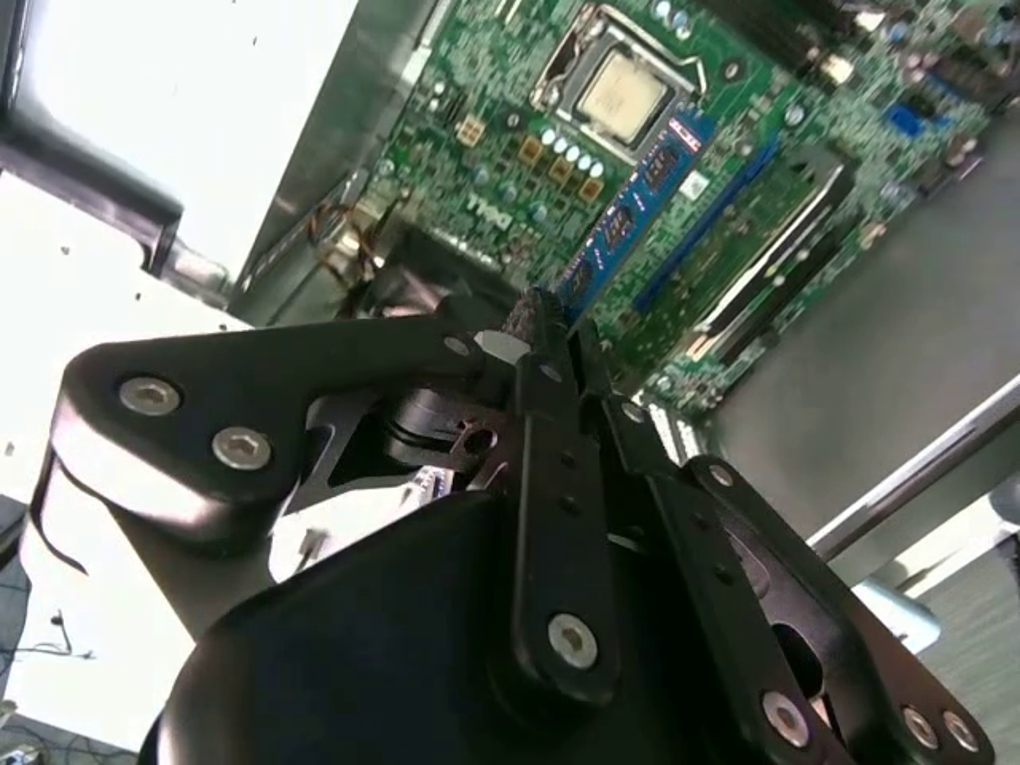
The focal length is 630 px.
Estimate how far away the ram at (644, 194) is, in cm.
14.7
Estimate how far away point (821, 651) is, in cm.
9.7
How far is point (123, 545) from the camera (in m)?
0.071
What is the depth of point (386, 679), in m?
0.061
